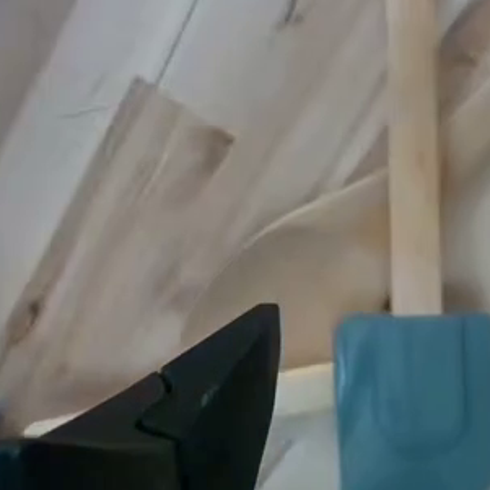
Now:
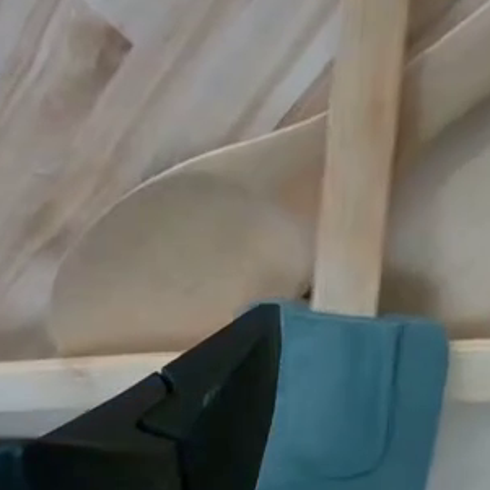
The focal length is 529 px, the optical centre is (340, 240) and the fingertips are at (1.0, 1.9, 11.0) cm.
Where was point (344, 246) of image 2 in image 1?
[411, 263]
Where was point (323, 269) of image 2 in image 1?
[397, 283]
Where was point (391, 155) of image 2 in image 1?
[438, 192]
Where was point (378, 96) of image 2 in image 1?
[423, 149]
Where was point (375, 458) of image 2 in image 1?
[455, 433]
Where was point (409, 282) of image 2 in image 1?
[464, 284]
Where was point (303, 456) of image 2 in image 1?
[393, 436]
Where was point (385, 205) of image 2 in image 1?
[438, 230]
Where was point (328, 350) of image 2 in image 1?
[406, 345]
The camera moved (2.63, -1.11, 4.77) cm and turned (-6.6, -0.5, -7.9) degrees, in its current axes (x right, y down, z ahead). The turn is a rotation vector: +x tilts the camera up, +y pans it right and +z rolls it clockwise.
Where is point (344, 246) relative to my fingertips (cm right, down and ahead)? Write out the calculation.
Same point in image 1: (411, 263)
Lens distortion: small
Corrected for the turn = (411, 263) rotated by (6.6, 0.5, 7.9) degrees = (416, 212)
Disparity in x = 416 - 344 = 72 px
Pixels from centre = 416 - 340 = 76 px
Depth = (focal length * move right - pixels from centre * move ahead) / disparity = (529 * 2.63 - 76 * 4.77) / 72 = (1391.27 - 362.52) / 72 = 1028.75 / 72 = 14.3 cm
Right of the camera = (x - centre x) * depth / focal length = (344 - 340) * 14.3 / 529 = 0.1 cm
Down from the camera = (y - centre y) * depth / focal length = (246 - 240) * 14.3 / 529 = 0.2 cm
Offset = (right, down, depth) - fingertips = (0.1, 0.2, 14.3) - (1.0, 1.9, 11.0) = (-0.9, -1.7, 3.3) cm
Is that point where the fingertips would close? no
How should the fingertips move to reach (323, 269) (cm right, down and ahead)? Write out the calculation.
Same point in image 1: (397, 283)
Lens distortion: small
Corrected for the turn = (397, 283) rotated by (6.6, 0.5, 7.9) degrees = (399, 230)
Disparity in x = 399 - 323 = 76 px
Pixels from centre = 399 - 340 = 59 px
Depth = (focal length * move right - pixels from centre * move ahead) / disparity = (529 * 2.63 - 59 * 4.77) / 76 = (1391.27 - 281.43) / 76 = 1109.84 / 76 = 14.6 cm
Right of the camera = (x - centre x) * depth / focal length = (323 - 340) * 14.6 / 529 = -0.5 cm
Down from the camera = (y - centre y) * depth / focal length = (269 - 240) * 14.6 / 529 = 0.8 cm
Offset = (right, down, depth) - fingertips = (-0.5, 0.8, 14.6) - (1.0, 1.9, 11.0) = (-1.5, -1.1, 3.6) cm
Is that point where the fingertips would close? no
